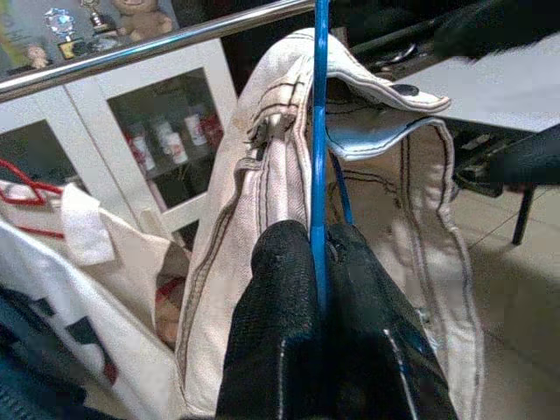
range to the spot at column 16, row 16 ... 33.3 inches.
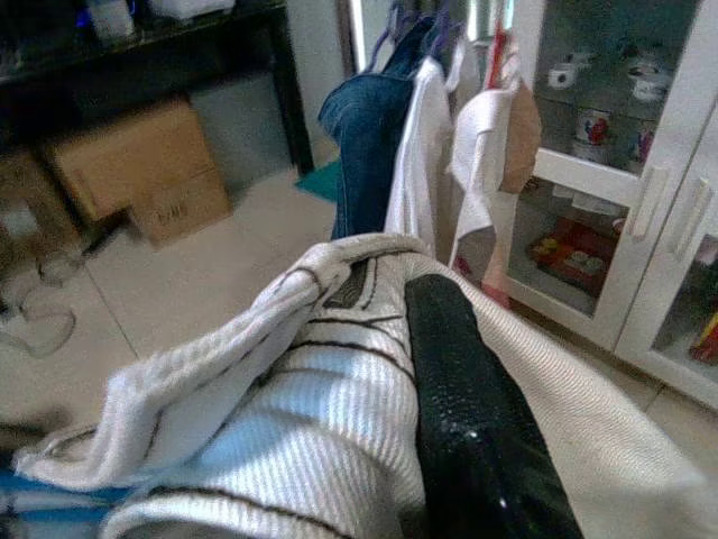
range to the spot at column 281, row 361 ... 2.6 inches.
